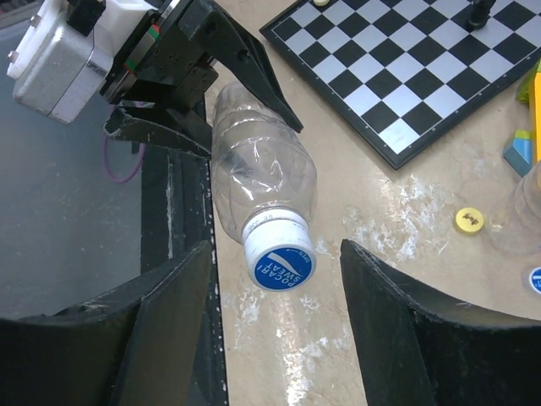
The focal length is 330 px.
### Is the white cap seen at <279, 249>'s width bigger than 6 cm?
Nope

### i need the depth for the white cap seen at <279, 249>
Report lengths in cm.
It's 13.2 cm away.

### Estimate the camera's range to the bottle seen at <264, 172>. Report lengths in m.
That's 0.162 m.

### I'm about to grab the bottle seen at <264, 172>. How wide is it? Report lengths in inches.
The bottle seen at <264, 172>: about 2.2 in.

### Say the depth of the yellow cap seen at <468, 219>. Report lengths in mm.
Roughly 371 mm.

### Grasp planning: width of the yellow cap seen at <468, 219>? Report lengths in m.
0.030 m

